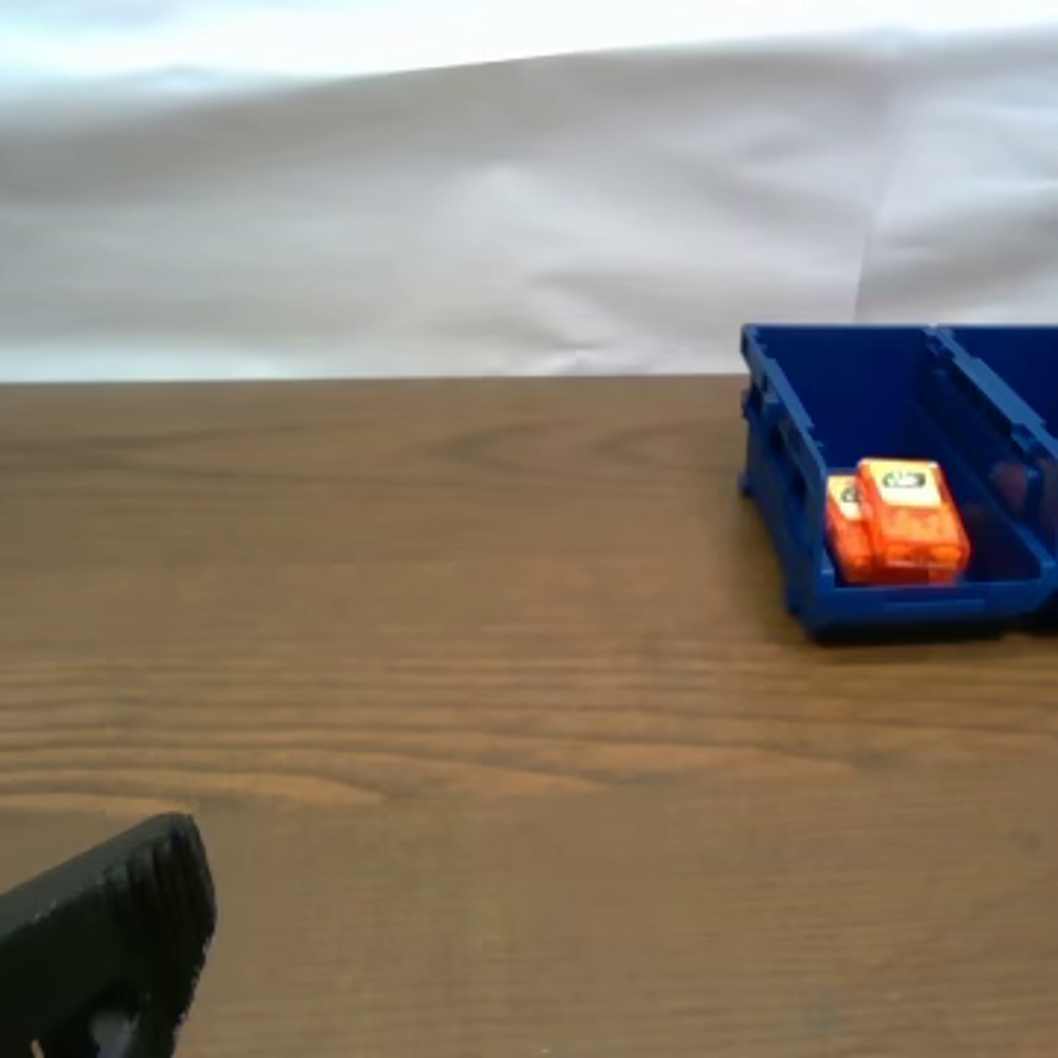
Operator: Tell me: right or left, which way does the orange box at [921, 545] have to move to be centred across the width of the photo?
a: right
b: left
Robot: b: left
Operator: is the orange box at [921, 545] less than 8 centimeters across
a: No
b: Yes
Robot: b: Yes
